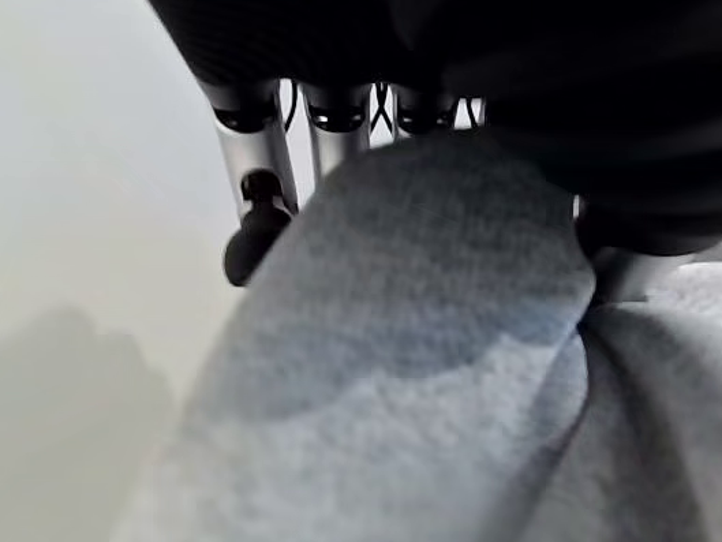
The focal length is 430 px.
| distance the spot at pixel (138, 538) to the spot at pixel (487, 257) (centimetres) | 7.3 |
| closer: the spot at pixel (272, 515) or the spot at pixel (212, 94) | spot at pixel (272, 515) |
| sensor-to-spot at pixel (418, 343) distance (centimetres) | 7.3 |
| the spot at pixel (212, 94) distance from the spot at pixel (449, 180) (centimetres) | 5.5 |
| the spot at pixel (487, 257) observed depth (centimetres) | 8.1 |
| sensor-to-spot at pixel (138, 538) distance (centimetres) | 6.2 |
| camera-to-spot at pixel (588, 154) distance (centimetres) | 6.6 |
